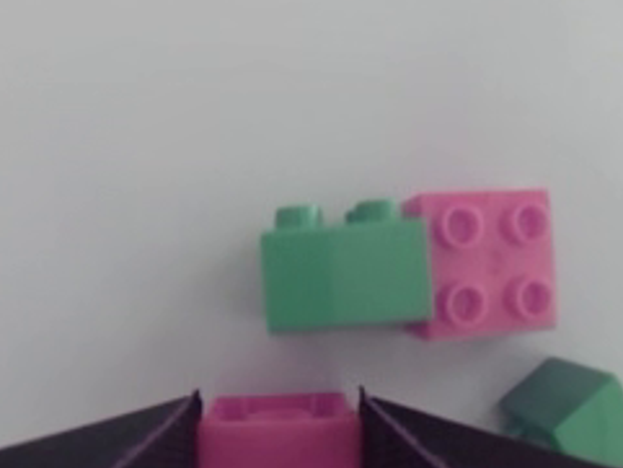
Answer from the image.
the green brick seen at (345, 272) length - 3.1 centimetres
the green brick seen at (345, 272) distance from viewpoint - 10.7 centimetres
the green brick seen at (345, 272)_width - 1.8 centimetres
